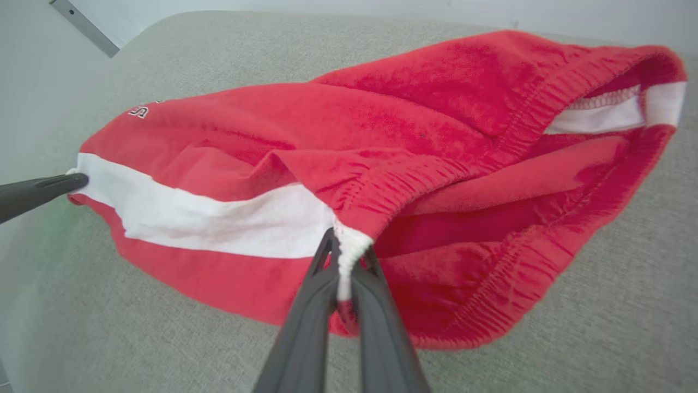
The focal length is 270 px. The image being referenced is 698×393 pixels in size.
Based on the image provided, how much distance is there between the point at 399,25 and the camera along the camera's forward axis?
241mm

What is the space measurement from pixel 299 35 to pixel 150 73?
0.626 feet

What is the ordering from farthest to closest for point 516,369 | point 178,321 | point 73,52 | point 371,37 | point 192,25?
point 73,52 > point 192,25 > point 371,37 > point 178,321 > point 516,369

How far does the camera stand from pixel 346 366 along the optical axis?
13.0 cm

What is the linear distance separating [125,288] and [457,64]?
0.262 metres

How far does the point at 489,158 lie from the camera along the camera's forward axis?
0.456 feet

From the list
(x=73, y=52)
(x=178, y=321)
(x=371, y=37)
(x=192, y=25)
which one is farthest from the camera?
(x=73, y=52)

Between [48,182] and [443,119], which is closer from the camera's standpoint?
[443,119]

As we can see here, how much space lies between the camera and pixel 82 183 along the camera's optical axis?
20.9 centimetres

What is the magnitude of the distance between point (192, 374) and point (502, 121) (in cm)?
22.3

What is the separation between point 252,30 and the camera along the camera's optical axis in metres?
0.297

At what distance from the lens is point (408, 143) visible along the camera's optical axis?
0.472 feet

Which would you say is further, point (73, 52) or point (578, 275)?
point (73, 52)

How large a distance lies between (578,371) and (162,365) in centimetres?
22.2

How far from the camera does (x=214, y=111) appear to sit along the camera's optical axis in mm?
174

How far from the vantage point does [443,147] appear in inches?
5.58

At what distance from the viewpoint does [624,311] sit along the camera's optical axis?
0.370 feet

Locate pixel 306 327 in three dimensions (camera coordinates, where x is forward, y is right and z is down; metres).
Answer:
(0.062, -0.009, 0.030)

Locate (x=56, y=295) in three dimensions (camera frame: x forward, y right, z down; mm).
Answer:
(218, -249, 84)

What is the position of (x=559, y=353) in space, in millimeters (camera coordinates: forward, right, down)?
(113, 92, 68)

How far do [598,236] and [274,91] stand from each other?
19.4cm

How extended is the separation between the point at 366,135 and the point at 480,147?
60mm

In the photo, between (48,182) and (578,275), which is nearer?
(578,275)
